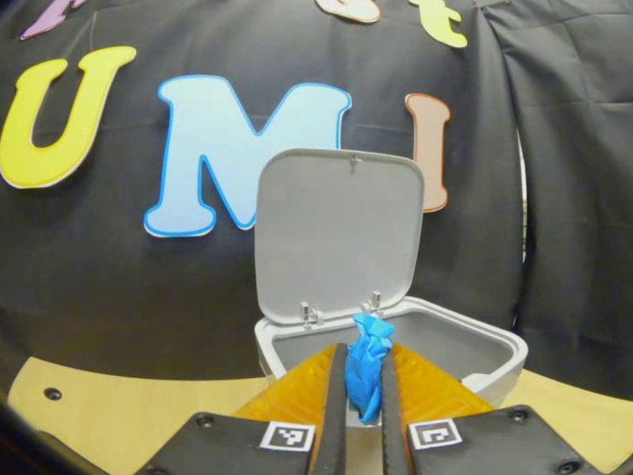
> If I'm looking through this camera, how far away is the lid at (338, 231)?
33.3 cm.
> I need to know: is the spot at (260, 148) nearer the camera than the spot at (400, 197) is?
No.
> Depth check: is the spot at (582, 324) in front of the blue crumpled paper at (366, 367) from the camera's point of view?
No.
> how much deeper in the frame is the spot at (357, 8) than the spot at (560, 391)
19.8 cm.
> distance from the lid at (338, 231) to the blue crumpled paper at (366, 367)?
23.5 cm.
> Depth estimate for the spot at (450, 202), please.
77.0 cm.
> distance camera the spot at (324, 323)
32.6 cm.
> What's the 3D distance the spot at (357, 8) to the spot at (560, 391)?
124.5 cm.
